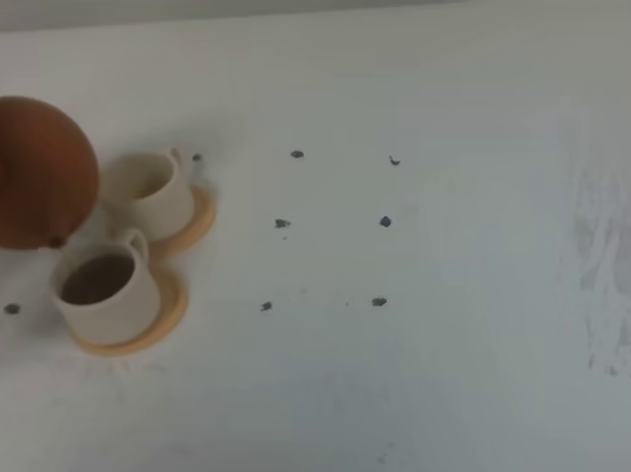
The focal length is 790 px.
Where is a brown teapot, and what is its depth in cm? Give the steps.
Pixel: (25, 164)
Opposite edges: (26, 98), (26, 248)
Apparent size = 248 - 98 = 150 px
Actual size ≈ 7.7 cm
Depth = focal length × actual size / apparent size = 790 × 7.7 / 150 = 40.6 cm
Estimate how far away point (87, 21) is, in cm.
76.1
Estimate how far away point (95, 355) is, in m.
0.485
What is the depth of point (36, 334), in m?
0.505
